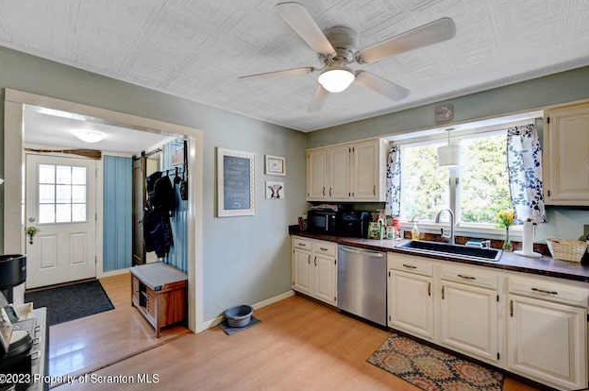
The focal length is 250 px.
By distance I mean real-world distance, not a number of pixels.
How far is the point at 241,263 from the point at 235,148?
142 centimetres

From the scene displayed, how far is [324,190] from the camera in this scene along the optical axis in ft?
12.1

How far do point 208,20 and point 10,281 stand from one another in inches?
66.7

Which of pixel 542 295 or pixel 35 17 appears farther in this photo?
pixel 542 295

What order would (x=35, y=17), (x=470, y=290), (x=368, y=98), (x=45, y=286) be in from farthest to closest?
1. (x=45, y=286)
2. (x=368, y=98)
3. (x=470, y=290)
4. (x=35, y=17)

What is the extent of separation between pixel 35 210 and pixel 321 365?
190 inches

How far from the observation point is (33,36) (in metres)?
1.64

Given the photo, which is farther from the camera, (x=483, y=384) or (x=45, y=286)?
(x=45, y=286)

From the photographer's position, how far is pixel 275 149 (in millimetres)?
3523

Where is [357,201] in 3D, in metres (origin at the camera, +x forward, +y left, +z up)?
(3.34, -0.84, -0.08)

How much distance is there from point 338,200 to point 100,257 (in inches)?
170

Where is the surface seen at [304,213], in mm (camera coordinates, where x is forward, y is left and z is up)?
(3943, -157, -288)

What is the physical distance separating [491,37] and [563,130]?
110cm

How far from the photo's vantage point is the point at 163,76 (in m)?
2.17

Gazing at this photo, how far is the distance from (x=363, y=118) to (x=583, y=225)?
7.57ft

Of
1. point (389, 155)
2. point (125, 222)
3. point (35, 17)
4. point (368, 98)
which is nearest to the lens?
point (35, 17)

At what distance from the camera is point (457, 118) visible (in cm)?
255

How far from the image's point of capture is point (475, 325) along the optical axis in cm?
211

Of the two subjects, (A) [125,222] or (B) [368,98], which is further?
(A) [125,222]

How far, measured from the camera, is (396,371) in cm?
207

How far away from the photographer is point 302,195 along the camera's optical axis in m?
3.92

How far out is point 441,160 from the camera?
2630 millimetres

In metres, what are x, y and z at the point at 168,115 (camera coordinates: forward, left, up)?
(2.51, 1.25, 0.79)
